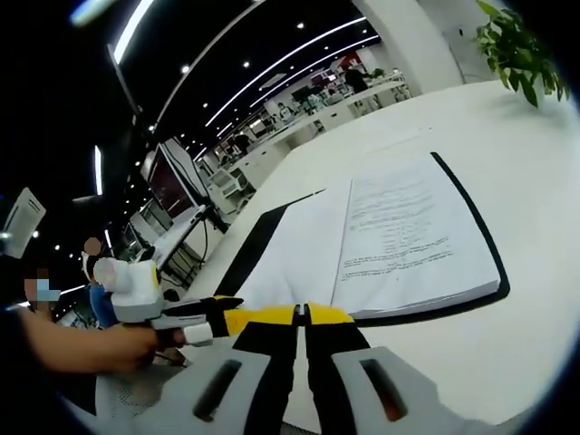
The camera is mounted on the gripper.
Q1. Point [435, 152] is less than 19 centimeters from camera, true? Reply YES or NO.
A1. NO.

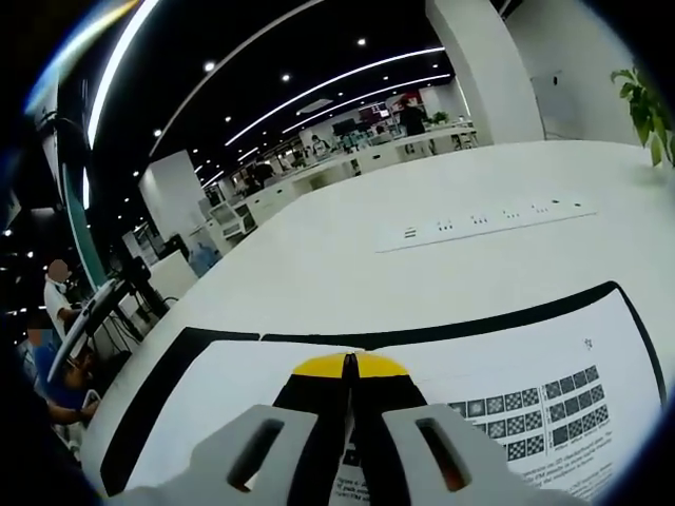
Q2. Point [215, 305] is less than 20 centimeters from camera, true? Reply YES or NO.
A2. NO.

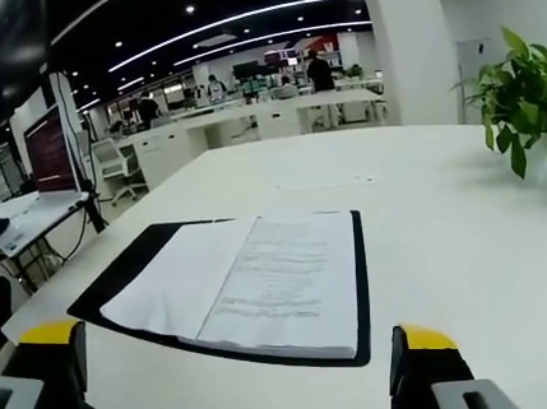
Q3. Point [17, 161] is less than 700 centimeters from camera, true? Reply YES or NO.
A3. YES.

